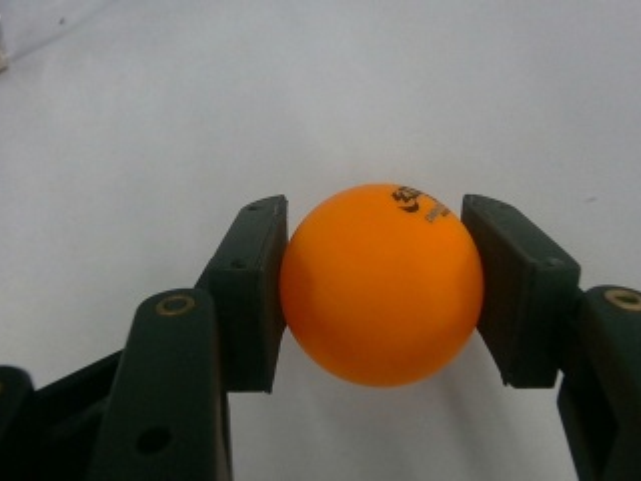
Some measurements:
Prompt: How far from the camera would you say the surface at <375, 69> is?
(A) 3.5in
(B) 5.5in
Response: (B)

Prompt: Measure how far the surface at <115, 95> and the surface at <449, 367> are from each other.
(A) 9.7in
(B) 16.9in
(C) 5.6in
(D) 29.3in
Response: (C)

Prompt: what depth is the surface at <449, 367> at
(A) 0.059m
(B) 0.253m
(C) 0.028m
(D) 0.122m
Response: (D)

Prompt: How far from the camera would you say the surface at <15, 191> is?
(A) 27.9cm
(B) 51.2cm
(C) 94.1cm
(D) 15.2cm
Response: (D)

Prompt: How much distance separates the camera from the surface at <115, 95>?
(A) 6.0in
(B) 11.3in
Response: (A)

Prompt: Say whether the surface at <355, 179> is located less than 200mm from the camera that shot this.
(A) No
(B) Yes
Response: (B)

